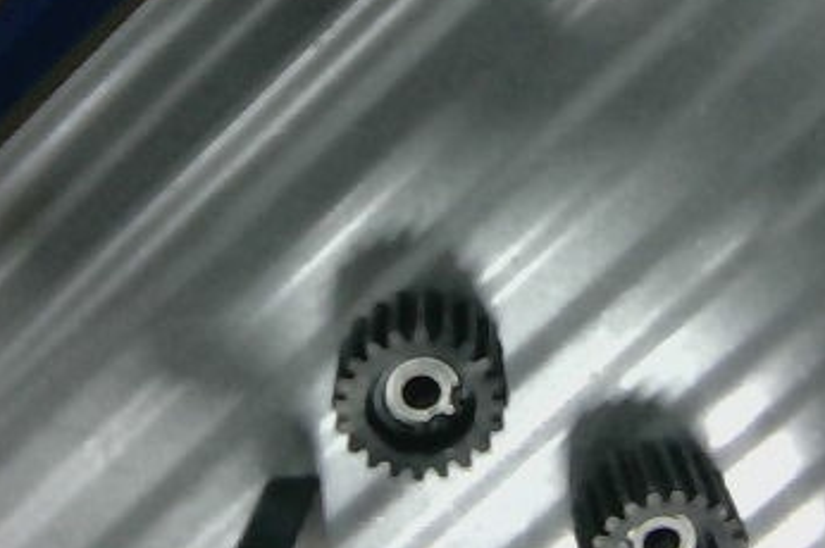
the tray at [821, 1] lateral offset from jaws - Right by 2.6 centimeters
